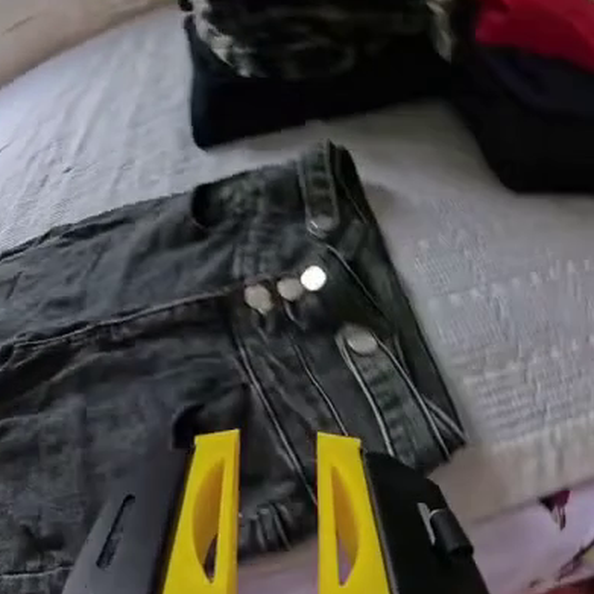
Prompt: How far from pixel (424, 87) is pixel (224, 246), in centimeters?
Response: Roughly 36 cm.

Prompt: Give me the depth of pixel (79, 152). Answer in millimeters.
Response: Roughly 740 mm.

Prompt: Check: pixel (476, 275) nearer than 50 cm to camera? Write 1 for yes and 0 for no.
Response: 1

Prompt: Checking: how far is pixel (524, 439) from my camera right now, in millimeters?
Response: Roughly 254 mm.

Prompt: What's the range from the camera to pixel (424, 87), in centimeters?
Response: Roughly 55 cm.

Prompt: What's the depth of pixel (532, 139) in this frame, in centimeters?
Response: Roughly 37 cm.

